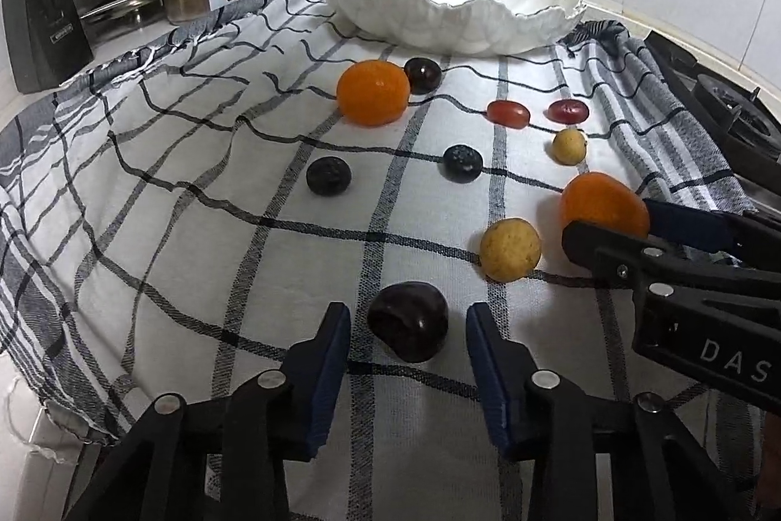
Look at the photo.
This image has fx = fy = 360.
Query: Jaw opening for the dark plum at 408,328?
Result: approx. 0.029 m
Query: Distance from camera: which is greater, the white scalloped bowl at 446,7 or the yellow longan at 510,256?
Result: the white scalloped bowl
Query: whats closer to the camera the dark plum at 408,328 or the checked cloth at 176,231
Result: the dark plum
